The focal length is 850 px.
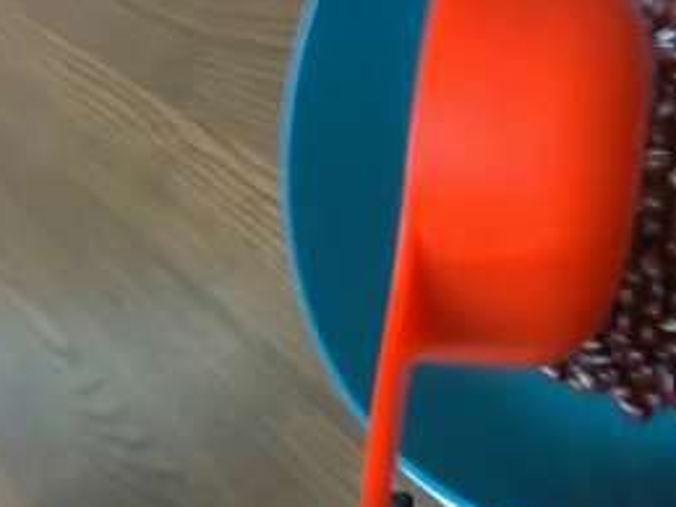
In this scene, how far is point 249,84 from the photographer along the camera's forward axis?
1.343 ft

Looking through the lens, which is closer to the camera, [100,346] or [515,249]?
[515,249]

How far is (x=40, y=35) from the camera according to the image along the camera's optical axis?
22.72 inches

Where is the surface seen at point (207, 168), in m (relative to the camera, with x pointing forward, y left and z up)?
(0.429, 0.064, 0.042)

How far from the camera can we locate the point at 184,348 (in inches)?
17.09

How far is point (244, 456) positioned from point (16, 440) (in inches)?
9.73

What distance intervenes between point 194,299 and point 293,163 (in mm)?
222

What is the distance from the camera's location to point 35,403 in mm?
554

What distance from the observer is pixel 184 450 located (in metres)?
0.429

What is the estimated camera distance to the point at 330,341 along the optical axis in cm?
20.9

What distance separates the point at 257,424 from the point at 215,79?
0.171 meters

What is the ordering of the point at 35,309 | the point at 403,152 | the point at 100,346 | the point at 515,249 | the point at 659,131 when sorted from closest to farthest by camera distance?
1. the point at 515,249
2. the point at 659,131
3. the point at 403,152
4. the point at 100,346
5. the point at 35,309

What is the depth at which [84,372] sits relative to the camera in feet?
1.666

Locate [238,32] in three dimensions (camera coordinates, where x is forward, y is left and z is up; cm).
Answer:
(41.8, 4.7, 10.6)

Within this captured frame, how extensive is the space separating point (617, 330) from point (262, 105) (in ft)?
0.783

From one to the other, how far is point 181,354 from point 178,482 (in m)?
0.065

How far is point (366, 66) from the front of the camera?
9.08 inches

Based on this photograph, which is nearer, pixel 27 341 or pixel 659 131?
pixel 659 131

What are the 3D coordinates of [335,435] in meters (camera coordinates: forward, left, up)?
(0.350, 0.001, -0.076)

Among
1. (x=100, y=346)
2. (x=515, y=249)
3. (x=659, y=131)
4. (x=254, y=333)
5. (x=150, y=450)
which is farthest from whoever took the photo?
(x=100, y=346)

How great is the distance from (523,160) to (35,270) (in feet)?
1.648

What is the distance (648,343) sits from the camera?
199 millimetres

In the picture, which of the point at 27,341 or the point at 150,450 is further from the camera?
the point at 27,341
